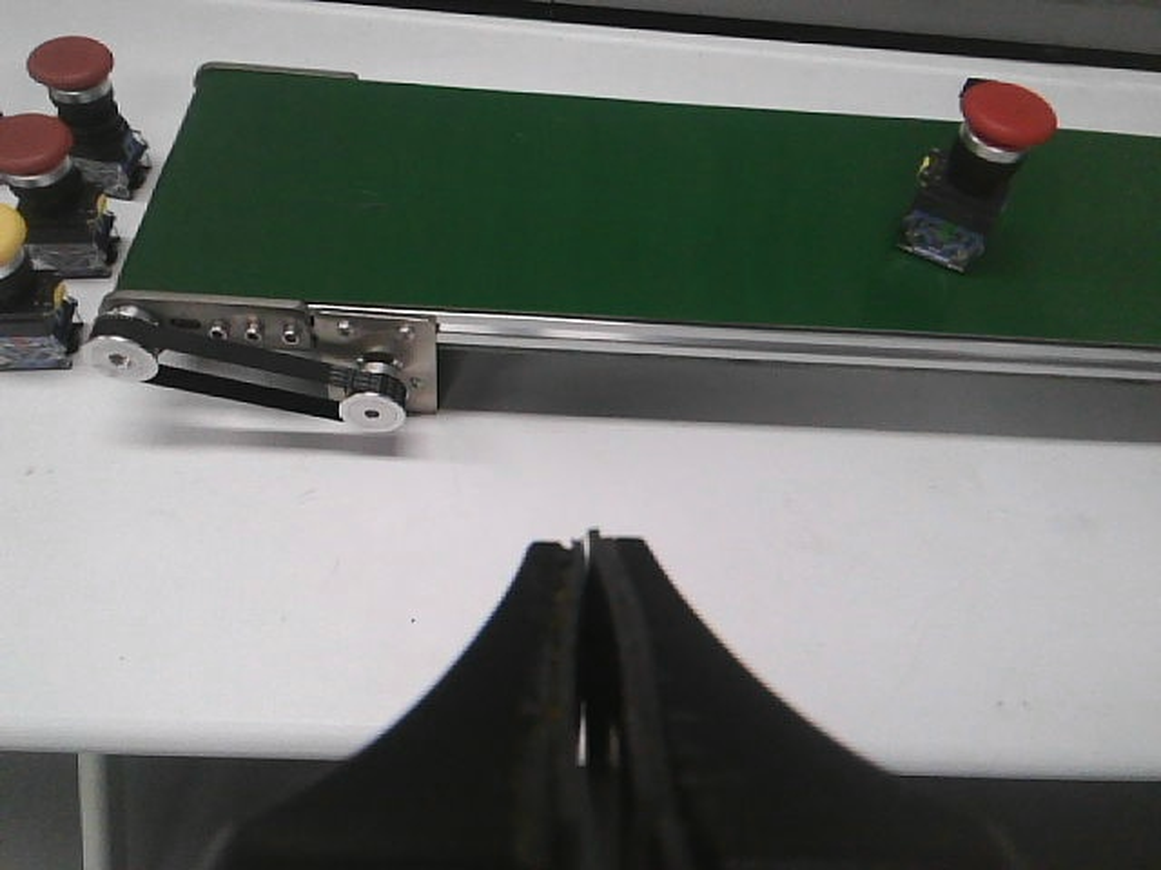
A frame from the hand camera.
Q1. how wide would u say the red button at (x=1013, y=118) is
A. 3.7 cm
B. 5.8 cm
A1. A

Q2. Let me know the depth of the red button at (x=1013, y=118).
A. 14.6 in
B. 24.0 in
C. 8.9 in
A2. A

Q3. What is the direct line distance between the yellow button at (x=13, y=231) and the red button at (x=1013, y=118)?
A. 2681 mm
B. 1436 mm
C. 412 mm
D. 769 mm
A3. C

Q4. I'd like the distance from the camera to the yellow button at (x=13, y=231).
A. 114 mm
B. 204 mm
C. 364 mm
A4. C

